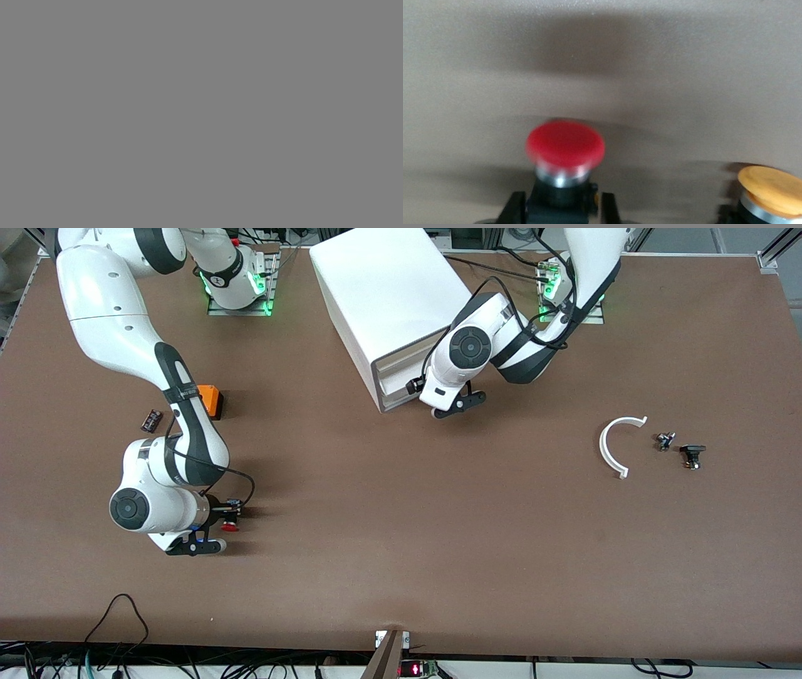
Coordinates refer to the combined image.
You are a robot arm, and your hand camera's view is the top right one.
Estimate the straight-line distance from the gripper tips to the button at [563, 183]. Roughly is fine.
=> 4 cm
